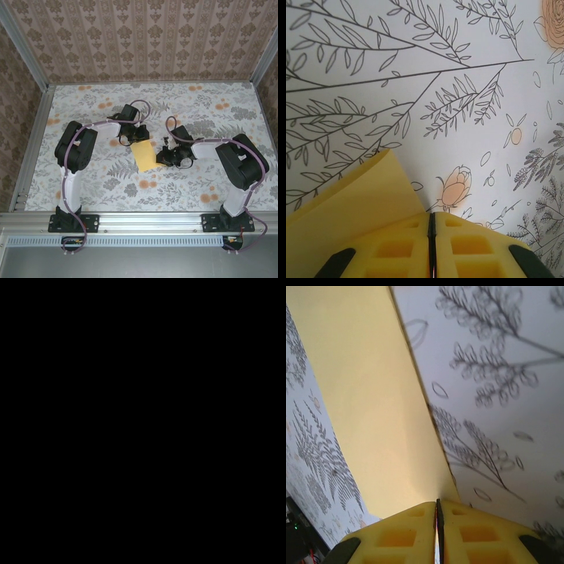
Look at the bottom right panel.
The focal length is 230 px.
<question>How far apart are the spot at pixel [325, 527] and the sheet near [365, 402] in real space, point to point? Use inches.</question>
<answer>Best guess: 10 in.</answer>
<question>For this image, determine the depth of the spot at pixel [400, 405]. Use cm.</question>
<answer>About 9 cm from the camera.</answer>
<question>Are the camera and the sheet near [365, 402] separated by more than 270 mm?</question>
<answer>No</answer>
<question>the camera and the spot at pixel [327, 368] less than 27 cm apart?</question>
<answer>Yes</answer>
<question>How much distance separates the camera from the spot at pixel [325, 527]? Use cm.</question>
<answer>It's about 30 cm away.</answer>
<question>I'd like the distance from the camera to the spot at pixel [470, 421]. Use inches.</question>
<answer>The camera is 3 in from the spot at pixel [470, 421].</answer>
